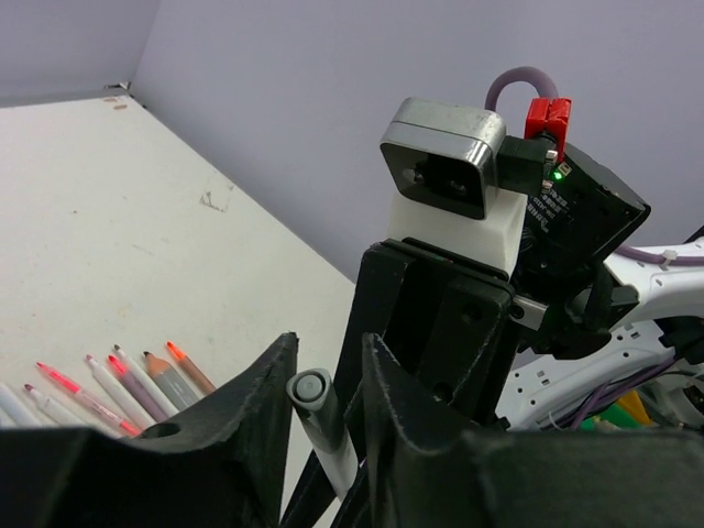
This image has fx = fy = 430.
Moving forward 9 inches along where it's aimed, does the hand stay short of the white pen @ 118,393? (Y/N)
N

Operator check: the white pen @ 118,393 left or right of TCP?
left

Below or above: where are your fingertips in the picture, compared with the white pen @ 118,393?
above

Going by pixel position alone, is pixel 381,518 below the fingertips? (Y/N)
Y

